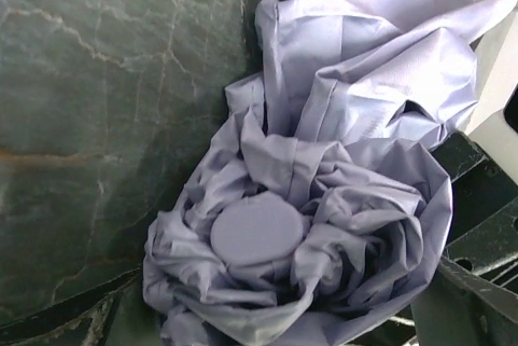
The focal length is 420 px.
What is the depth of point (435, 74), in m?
0.169
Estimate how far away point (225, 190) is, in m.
0.118
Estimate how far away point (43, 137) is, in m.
0.092
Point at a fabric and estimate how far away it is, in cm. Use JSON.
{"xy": [367, 77], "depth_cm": 14.8}
